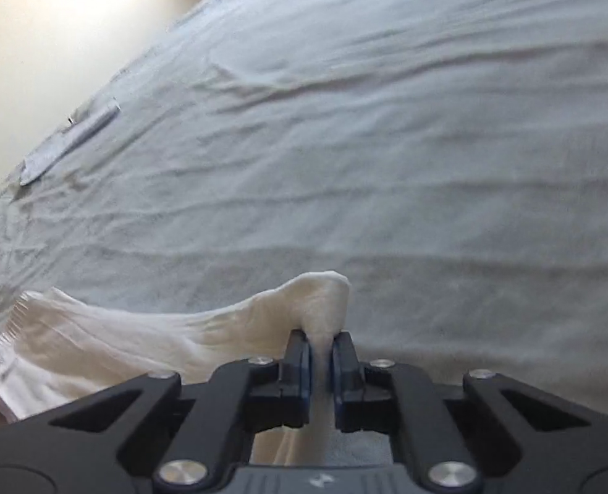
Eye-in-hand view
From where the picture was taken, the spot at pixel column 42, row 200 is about 675 mm away.
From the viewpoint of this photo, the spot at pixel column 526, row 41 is 354 mm away.
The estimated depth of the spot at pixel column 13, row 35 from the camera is 1459 mm.
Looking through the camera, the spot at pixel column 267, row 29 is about 773 mm away.
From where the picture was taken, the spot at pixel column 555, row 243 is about 207 mm away.
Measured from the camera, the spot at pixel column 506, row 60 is 346 mm away.
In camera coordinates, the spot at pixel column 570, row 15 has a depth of 354 mm.
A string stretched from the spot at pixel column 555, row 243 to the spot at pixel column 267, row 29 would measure 717 mm.
